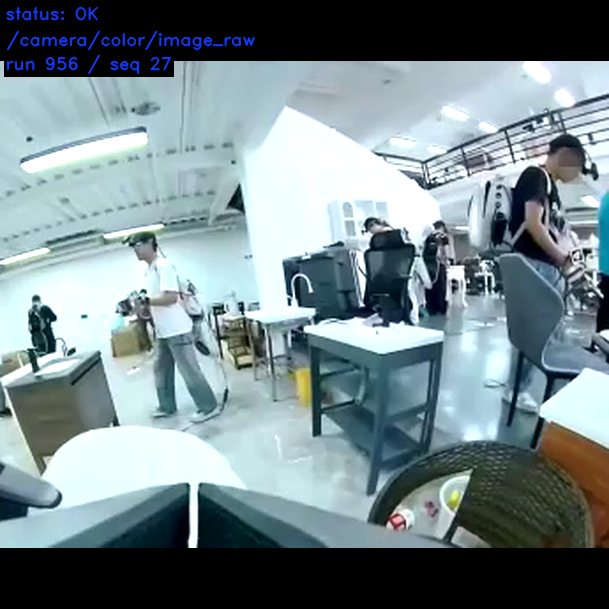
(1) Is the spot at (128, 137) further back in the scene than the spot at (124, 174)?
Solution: nope
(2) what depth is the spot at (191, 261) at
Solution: ~480 cm
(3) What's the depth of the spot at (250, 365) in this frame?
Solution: ~352 cm
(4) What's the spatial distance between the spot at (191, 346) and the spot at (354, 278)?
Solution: ~188 cm
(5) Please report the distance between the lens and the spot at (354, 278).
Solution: ~309 cm
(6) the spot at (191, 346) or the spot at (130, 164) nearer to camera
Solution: the spot at (191, 346)
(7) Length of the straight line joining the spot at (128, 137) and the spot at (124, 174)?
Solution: ~130 cm
